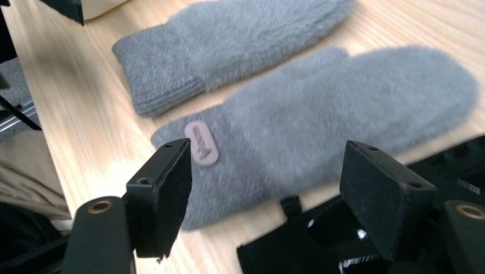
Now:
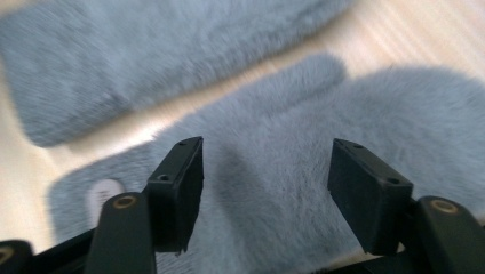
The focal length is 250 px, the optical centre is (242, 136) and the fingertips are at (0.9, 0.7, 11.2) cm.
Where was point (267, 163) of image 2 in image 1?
[299, 106]
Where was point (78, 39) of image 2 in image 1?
[170, 46]
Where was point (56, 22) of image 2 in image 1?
[156, 38]
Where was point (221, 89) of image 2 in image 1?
[262, 74]
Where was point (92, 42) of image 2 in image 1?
[179, 48]
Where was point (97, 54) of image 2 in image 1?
[183, 53]
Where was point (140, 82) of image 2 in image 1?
[212, 66]
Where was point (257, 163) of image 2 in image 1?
[292, 106]
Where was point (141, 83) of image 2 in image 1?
[213, 67]
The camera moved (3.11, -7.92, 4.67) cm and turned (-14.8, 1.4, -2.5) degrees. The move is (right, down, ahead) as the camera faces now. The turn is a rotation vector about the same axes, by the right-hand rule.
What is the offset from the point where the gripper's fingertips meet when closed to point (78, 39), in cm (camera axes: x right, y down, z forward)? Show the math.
Match in image 1: (170, 46)
Lens distortion: small
With the camera's turn undone = (170, 46) rotated by (14.8, -1.4, 2.5) degrees = (158, -42)
Shift in y = -42 - 39 = -81 px
Pixels from centre = -42 - 136 = -178 px
Depth = (focal length * move down - pixels from centre * move ahead) / shift = (250 * (-7.92) - (-178) * 4.67) / (-81) = (-1980 - (-831.26)) / (-81) = -1148.74 / (-81) = 14.2 cm
Right of the camera = (x - centre x) * depth / focal length = (78 - 242) * 14.2 / 250 = -9.3 cm
Down from the camera = (y - centre y) * depth / focal length = (39 - 136) * 14.2 / 250 = -5.5 cm
From the fingertips = (right, down, depth) - fingertips = (-9.3, -5.5, 14.2) - (0.9, 0.7, 11.2) = (-10.2, -6.2, 3.0) cm
Is that point where the fingertips would close? no
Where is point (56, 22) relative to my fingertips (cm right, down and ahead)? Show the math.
Match in image 1: (156, 38)
Lens distortion: small
With the camera's turn undone = (156, 38) rotated by (14.8, -1.4, 2.5) degrees = (142, -53)
Shift in x = 142 - 56 = 86 px
Pixels from centre = 142 - 242 = -100 px
Depth = (focal length * move right - pixels from centre * move ahead) / shift = (250 * 3.11 - (-100) * 4.67) / 86 = (777.5 - (-467)) / 86 = 1244.5 / 86 = 14.5 cm
Right of the camera ≈ -10.9 cm
Down from the camera ≈ -6.7 cm
From the fingertips = (right, down, depth) - fingertips = (-10.9, -6.7, 14.5) - (0.9, 0.7, 11.2) = (-11.8, -7.4, 3.3) cm
Is that point where the fingertips would close? no
